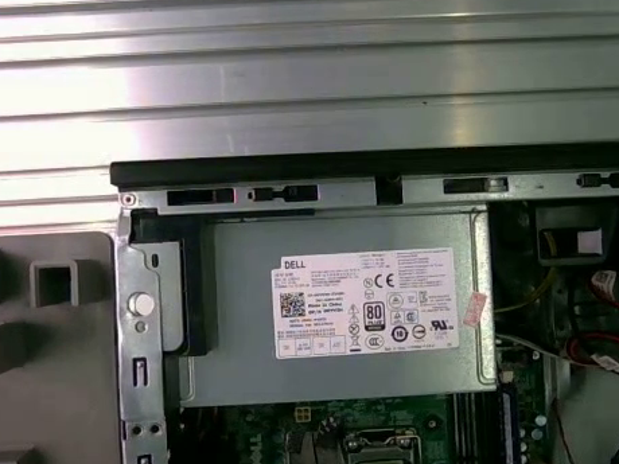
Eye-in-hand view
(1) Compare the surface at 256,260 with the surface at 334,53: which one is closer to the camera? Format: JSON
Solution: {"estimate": "surface at 256,260"}
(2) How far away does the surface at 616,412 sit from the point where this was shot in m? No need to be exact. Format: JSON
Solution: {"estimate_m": 0.38}
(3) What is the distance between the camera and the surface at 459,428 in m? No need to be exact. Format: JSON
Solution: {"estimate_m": 0.36}
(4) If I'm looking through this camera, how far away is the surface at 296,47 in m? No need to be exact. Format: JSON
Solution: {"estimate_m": 0.39}
